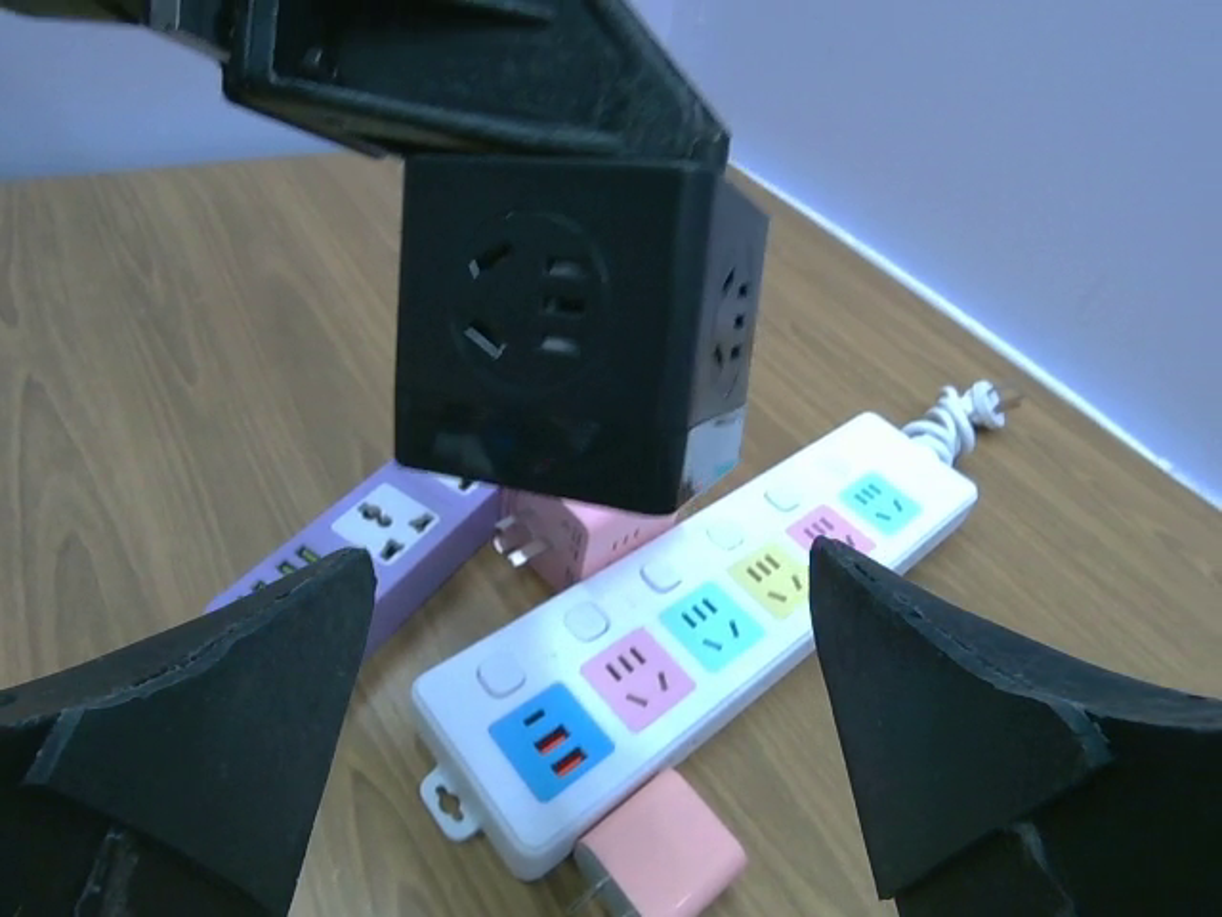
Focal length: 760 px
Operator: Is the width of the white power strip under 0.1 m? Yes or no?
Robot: yes
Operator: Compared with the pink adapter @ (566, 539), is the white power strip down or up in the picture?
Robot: down
